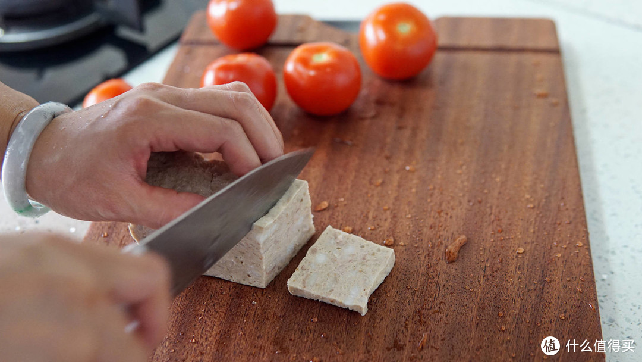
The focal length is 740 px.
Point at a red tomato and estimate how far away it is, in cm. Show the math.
Location: (322, 78)
Edges: (285, 62), (358, 93)
Apparent span = √((358 - 285)² + (93 - 62)²) = 79 px
Real span ≈ 7.2 cm
Depth = focal length · real span / apparent span = 740 · 7.2 / 79 = 67.4 cm
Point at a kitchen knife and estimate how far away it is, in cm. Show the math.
Location: (222, 219)
Edges: (167, 260), (312, 150)
Apparent span = √((312 - 167)² + (260 - 150)²) = 182 px
Real span ≈ 11.4 cm
Depth = focal length · real span / apparent span = 740 · 11.4 / 182 = 46.4 cm
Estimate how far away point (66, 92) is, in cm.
75.2
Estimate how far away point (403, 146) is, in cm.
64.7
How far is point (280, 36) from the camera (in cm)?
79.9
